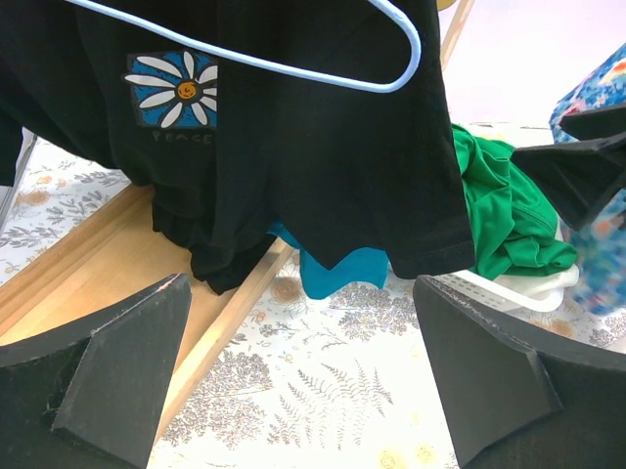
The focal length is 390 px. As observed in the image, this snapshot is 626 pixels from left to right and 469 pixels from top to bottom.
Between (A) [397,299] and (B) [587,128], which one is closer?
(B) [587,128]

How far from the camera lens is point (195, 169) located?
0.355 meters

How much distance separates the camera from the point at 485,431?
92 mm

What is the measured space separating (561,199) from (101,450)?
0.322 m

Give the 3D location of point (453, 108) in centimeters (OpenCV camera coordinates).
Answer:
(32.2, -28.1, 82.9)

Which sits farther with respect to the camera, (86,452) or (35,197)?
(35,197)

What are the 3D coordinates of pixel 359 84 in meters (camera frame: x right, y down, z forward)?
(0.029, -0.081, 0.203)

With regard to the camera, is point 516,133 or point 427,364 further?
point 516,133

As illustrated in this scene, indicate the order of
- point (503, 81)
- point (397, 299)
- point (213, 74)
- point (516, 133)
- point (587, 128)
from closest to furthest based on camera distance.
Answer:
point (213, 74)
point (587, 128)
point (397, 299)
point (503, 81)
point (516, 133)

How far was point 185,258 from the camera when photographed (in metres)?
0.529

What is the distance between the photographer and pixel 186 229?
19.41 inches

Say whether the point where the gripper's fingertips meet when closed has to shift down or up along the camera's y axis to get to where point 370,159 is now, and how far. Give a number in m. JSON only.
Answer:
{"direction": "up", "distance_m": 0.072}

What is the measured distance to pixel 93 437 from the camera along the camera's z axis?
8.3cm

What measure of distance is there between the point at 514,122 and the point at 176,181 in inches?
32.54

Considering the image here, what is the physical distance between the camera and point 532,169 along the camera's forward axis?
29.6 centimetres

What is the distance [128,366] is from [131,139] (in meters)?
0.266

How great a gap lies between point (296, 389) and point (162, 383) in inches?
13.90

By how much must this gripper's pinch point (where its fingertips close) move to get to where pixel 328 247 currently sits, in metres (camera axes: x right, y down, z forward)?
(0.023, -0.009, 0.216)

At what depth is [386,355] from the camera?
0.491 meters

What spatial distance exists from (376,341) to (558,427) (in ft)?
1.473

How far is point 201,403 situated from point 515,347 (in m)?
0.414

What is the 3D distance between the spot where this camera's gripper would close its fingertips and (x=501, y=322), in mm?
74

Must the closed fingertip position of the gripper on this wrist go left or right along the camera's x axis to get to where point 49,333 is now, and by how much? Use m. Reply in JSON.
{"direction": "left", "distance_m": 0.058}

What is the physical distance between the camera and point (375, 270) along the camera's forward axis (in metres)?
0.426

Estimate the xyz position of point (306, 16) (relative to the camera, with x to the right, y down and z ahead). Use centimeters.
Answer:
(0.1, -12.1, 20.8)

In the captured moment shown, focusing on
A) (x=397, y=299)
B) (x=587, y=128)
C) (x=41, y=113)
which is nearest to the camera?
(x=587, y=128)

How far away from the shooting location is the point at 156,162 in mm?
347
